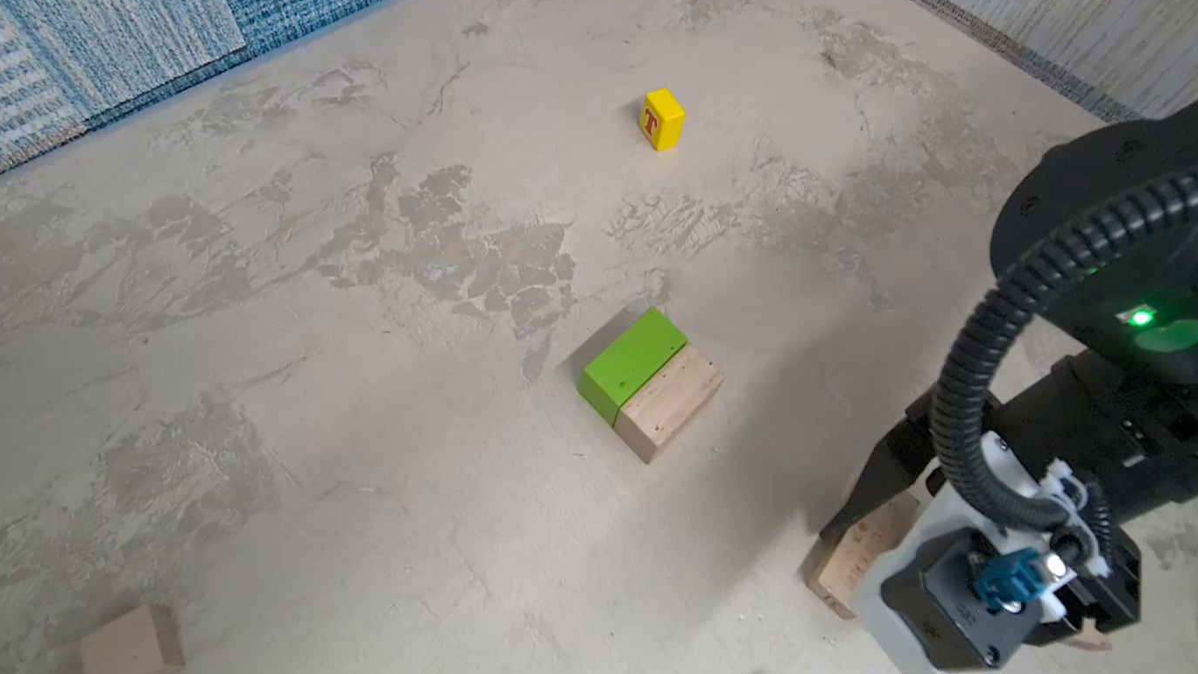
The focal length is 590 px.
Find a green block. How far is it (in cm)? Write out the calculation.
Location: (652, 341)
Edges: (591, 405), (668, 319)
Size in pixels = sqrt((668 - 591)^2 + (405 - 319)^2) = 115 px
True size ≈ 6.6 cm
Depth = focal length * true size / size in pixels = 590 * 6.6 / 115 = 33.9 cm
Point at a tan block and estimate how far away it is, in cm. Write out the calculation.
Location: (670, 399)
Edges: (626, 443), (709, 360)
Size in pixels = sqrt((709 - 626)^2 + (443 - 360)^2) = 117 px
True size ≈ 6.6 cm
Depth = focal length * true size / size in pixels = 590 * 6.6 / 117 = 33.3 cm
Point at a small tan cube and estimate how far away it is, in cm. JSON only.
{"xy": [133, 651], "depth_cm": 26.3}
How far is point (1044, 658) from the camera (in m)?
0.309
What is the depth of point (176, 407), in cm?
33.6
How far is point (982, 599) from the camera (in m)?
0.191
